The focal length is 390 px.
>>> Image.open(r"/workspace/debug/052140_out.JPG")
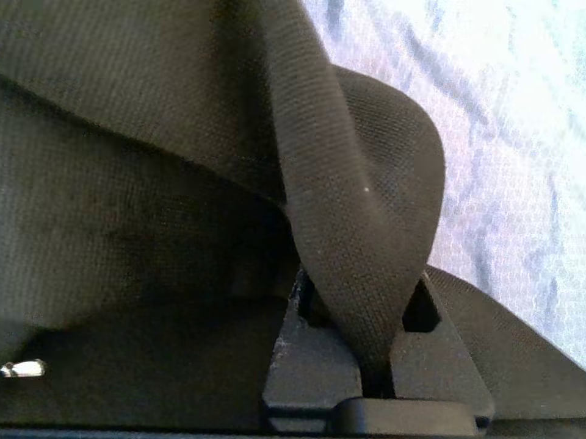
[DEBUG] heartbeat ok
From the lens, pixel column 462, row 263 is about 21.3 cm away.
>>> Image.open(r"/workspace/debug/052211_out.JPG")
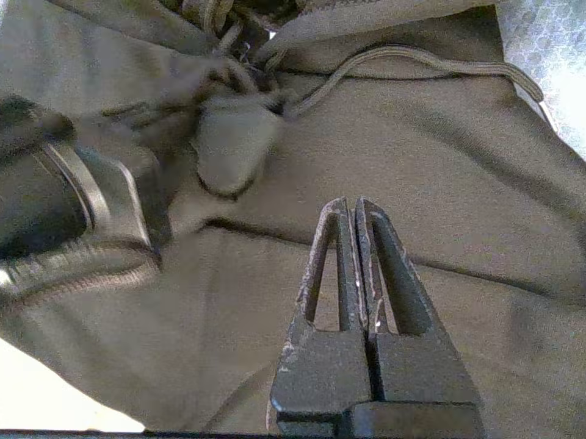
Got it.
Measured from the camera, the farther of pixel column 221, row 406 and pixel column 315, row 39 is pixel column 221, row 406.
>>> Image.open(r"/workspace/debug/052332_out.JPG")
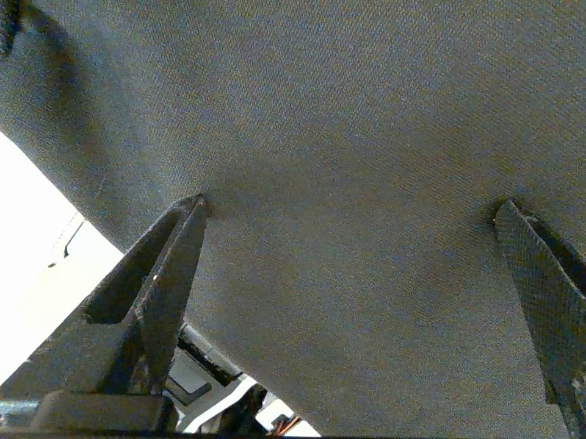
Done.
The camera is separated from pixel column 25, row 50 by 12.0 cm.
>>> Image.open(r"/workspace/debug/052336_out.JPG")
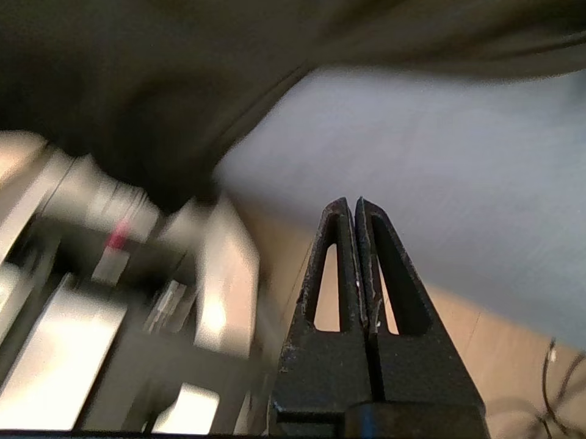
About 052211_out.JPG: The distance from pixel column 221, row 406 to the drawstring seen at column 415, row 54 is 24.8 cm.
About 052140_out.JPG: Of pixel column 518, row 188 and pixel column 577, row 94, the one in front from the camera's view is pixel column 518, row 188.
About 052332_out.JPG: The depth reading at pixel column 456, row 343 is 11.9 cm.
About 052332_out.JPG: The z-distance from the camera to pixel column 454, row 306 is 11.5 cm.
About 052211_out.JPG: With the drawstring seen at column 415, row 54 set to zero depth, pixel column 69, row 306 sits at 9.4 cm.
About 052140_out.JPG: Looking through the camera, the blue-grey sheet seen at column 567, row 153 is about 26.6 cm away.
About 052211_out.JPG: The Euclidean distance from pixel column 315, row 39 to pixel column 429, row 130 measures 7.5 cm.
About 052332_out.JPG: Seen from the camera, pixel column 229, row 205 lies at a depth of 11.8 cm.
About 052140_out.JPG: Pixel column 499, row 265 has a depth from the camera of 22.0 cm.
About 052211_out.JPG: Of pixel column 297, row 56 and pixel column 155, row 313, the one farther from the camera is pixel column 155, row 313.
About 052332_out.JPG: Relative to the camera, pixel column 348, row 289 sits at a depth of 12.0 cm.
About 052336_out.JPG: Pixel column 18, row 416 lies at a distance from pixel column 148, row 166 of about 19.2 cm.
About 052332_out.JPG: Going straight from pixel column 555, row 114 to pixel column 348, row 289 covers 7.6 cm.
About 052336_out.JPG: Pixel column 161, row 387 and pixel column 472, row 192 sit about 25.6 cm from each other.
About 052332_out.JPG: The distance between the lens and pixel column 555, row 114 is 9.9 cm.
